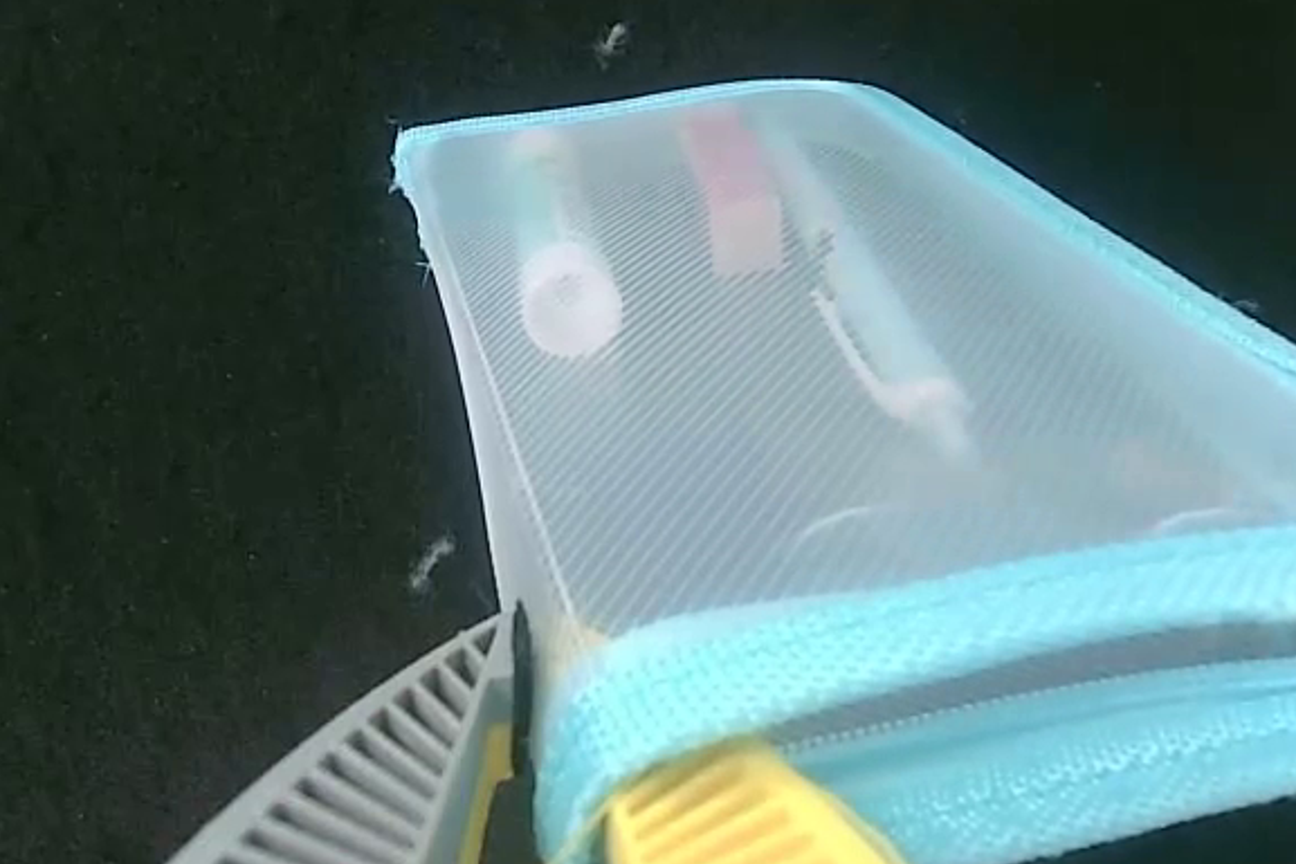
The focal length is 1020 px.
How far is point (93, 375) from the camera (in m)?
0.28
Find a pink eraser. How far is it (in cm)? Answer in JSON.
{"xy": [733, 191], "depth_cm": 25.7}
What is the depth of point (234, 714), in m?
0.27
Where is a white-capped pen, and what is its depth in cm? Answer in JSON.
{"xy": [564, 283], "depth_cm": 23.1}
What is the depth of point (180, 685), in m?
0.27
